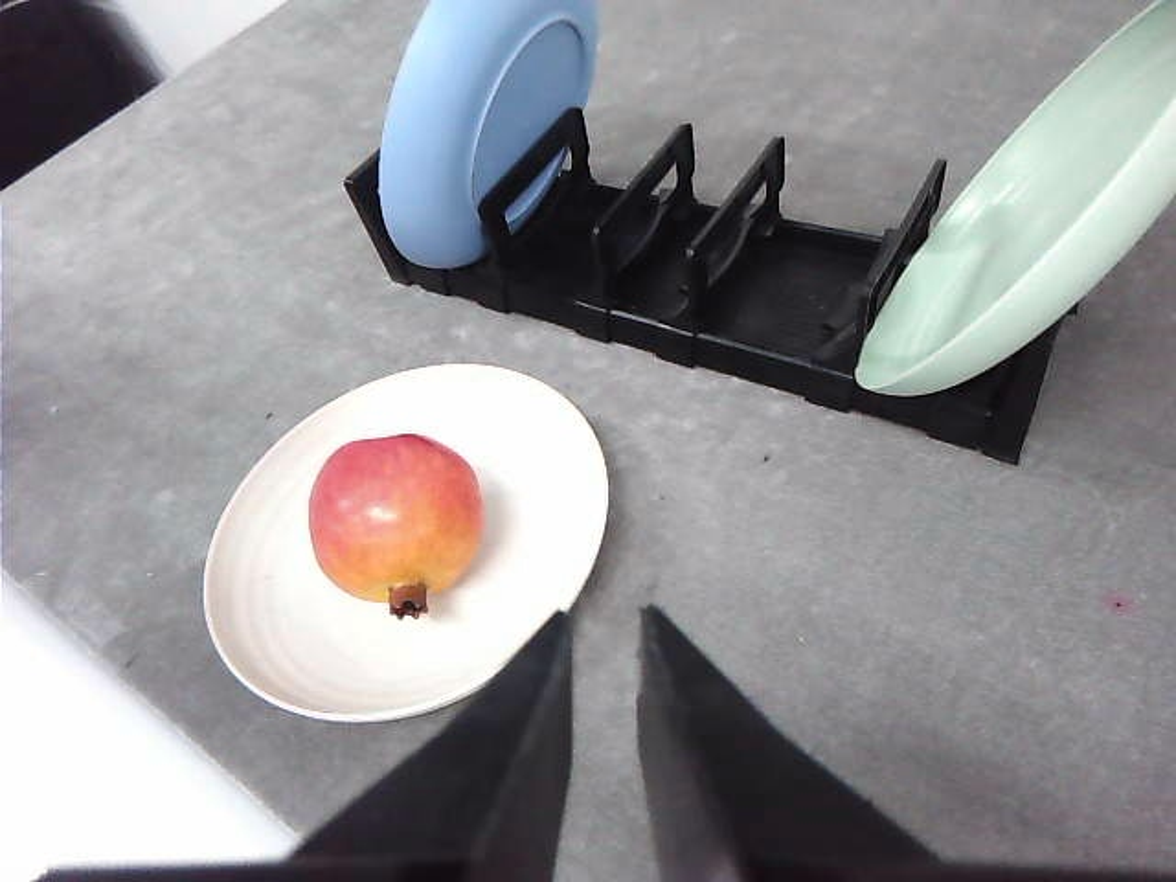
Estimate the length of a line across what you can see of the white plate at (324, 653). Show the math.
Actual size ≈ 20.1 cm
Edge pixels: (246, 684), (562, 398)
Size in the image = √((562 - 246)² + (684 - 398)²) = 426 px
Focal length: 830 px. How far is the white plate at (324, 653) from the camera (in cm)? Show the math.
Depth = focal length · actual size / size in the image = 830 · 20.1 / 426 = 39.2 cm
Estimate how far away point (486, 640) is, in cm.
37.4
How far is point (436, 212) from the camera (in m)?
0.452
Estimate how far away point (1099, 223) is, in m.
0.269
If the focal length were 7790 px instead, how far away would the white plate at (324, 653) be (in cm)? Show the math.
Depth = focal length · actual size / size in the image = 7790 · 20.1 / 426 = 367.6 cm
